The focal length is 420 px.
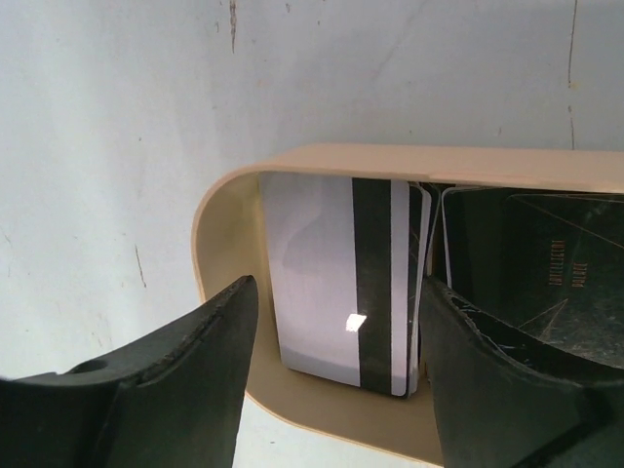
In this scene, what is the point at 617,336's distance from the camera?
0.114 m

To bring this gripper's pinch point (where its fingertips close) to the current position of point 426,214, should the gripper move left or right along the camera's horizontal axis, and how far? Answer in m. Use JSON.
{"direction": "right", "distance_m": 0.025}

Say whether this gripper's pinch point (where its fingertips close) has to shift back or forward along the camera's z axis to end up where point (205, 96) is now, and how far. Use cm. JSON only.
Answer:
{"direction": "forward", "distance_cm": 2.6}

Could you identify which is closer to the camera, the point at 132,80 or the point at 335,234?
the point at 335,234

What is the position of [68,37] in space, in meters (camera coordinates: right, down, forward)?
(-0.109, -0.088, 0.195)

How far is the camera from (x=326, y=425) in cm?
15.9

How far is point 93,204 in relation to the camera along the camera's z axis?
232 mm

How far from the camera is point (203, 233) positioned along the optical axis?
14.2 cm

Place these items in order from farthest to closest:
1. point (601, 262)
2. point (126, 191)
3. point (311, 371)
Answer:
1. point (126, 191)
2. point (311, 371)
3. point (601, 262)

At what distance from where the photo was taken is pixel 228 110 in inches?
6.78

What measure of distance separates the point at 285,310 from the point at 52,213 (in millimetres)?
169

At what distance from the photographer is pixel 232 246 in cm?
15.5

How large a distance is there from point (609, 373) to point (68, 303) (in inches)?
11.78

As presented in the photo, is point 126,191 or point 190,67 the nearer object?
point 190,67

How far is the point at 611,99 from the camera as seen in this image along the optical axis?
113mm

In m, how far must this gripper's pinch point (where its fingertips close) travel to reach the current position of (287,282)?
0.020

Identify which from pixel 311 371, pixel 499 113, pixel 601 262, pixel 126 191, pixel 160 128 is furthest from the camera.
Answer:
pixel 126 191

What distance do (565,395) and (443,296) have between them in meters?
0.069

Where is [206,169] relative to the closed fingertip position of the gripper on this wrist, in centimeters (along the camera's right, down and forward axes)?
(-5.5, -4.7, 4.0)

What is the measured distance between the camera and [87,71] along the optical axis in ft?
0.650

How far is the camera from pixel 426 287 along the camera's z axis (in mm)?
131

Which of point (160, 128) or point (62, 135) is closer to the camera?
point (160, 128)

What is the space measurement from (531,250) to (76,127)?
0.698 ft

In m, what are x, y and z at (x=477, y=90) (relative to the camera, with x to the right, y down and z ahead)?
(0.052, -0.045, 0.128)

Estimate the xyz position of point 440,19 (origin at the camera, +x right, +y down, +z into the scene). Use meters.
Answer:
(0.040, -0.066, 0.126)

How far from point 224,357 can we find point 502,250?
82mm

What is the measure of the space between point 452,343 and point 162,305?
182 millimetres
